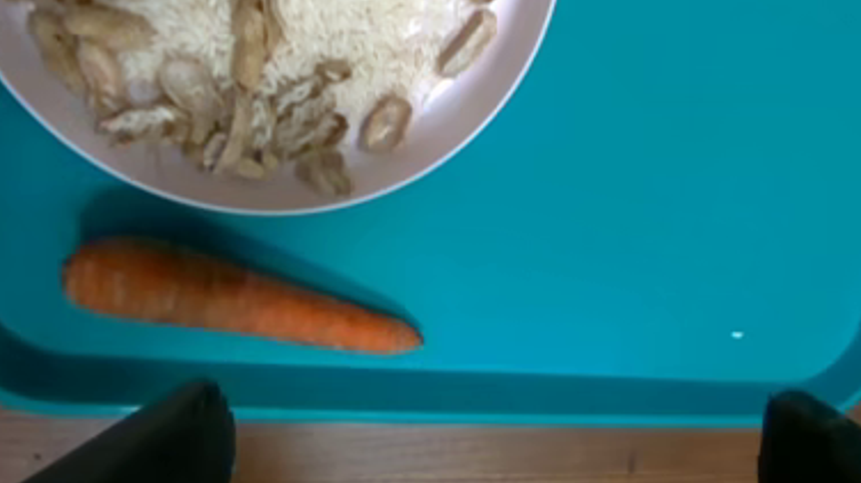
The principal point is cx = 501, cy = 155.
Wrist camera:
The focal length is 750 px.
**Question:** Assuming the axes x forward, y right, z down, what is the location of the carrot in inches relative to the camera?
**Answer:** (9.4, -4.5, 1.6)

